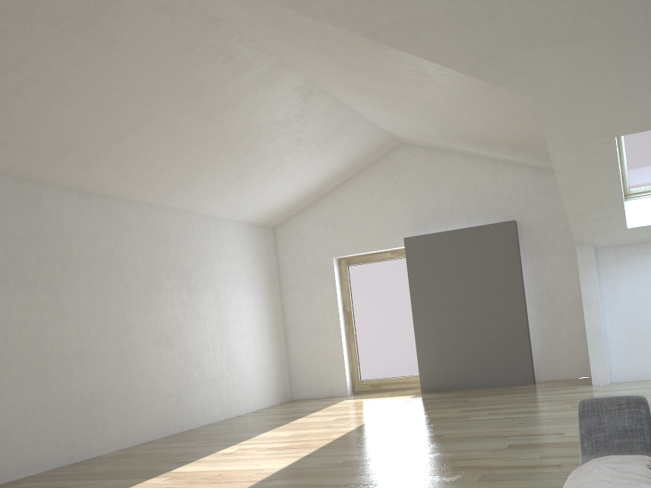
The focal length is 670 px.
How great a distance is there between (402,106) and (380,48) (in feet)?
6.88

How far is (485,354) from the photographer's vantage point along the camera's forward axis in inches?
357

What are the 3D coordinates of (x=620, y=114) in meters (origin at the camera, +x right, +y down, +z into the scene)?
(2.57, -1.14, 5.82)

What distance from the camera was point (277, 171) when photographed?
913 cm

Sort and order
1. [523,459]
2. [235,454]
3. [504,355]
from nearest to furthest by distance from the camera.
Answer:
[523,459] < [235,454] < [504,355]

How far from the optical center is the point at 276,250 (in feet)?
36.0

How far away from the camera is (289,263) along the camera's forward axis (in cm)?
1086

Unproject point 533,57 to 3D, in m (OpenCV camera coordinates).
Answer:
(1.63, -1.46, 5.32)

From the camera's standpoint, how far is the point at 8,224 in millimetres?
6557

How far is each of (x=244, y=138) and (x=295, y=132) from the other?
71 cm

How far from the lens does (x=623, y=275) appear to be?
7895 mm

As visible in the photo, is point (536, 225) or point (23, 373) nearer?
point (23, 373)

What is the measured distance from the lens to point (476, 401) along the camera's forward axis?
25.2ft

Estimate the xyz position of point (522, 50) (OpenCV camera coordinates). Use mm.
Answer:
(1524, -1493, 5264)

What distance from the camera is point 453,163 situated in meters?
9.80

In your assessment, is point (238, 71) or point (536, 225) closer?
point (238, 71)

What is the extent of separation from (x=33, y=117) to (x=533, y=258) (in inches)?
248

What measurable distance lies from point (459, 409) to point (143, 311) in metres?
3.77

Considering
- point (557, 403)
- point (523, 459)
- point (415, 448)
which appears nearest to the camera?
point (523, 459)

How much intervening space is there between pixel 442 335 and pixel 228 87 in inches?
179

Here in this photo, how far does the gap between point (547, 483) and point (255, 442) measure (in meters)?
3.57

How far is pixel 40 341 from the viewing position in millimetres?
6612

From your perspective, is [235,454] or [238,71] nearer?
[235,454]
